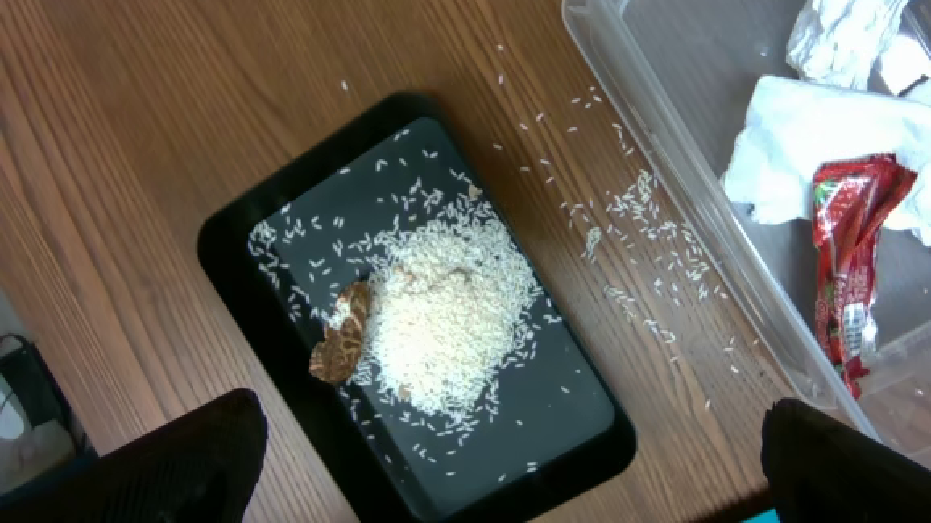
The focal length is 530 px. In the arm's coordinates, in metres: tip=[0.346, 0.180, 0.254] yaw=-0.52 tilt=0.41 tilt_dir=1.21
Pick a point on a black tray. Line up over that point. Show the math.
Black tray: at (564, 443)
Going straight down, the gripper lands at: (542, 264)
Gap right in the picture ≈ 0.017 m
Gap up in the picture ≈ -0.124 m
Picture right, in the arm's axes = (cos(yaw), sin(yaw)) = (cos(-0.52), sin(-0.52)) = (0.868, -0.497)
Picture up, in the arm's axes = (-sin(yaw), cos(yaw)) = (0.497, 0.868)
Move = gap right × picture right + gap up × picture up = 0.017 × (0.868, -0.497) + (-0.124) × (0.497, 0.868) = (-0.047, -0.116) m
New position = tip + move = (0.346, 0.180) + (-0.047, -0.116) = (0.299, 0.064) m
Length of the move = √((-0.047)² + (-0.116)²) = 0.125 m
Lined up before moving (within 0.02 m)? 0.125 ≥ 0.02, so no
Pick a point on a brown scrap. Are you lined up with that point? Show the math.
Brown scrap: at (340, 348)
Going straight down, the gripper lands at: (542, 264)
Gap right in the picture ≈ -0.134 m
Gap up in the picture ≈ -0.056 m
Picture right, in the arm's axes = (cos(yaw), sin(yaw)) = (cos(-0.52), sin(-0.52)) = (0.868, -0.497)
Picture up, in the arm's axes = (-sin(yaw), cos(yaw)) = (0.497, 0.868)
Move = gap right × picture right + gap up × picture up = -0.134 × (0.868, -0.497) + (-0.056) × (0.497, 0.868) = (-0.144, 0.018) m
New position = tip + move = (0.346, 0.180) + (-0.144, 0.018) = (0.202, 0.198) m
Length of the move = √((-0.144)² + 0.018²) = 0.145 m
Lined up (within 0.02 m)? 0.145 ≥ 0.02, so no
